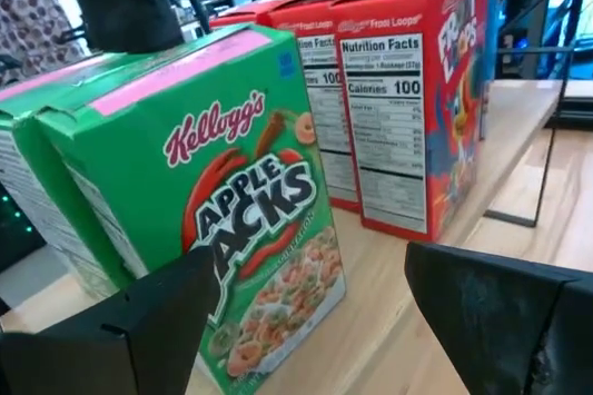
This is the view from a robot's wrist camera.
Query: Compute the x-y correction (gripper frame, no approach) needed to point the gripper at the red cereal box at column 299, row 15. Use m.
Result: 0.002 m to the right / 0.079 m up.
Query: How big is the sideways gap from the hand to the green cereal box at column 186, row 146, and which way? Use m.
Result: 0.035 m to the left.
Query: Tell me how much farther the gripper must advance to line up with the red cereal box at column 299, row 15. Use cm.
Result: 9.7 cm.
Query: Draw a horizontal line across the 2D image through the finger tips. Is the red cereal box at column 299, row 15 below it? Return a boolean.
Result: False.
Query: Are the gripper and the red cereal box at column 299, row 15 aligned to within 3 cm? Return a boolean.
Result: False
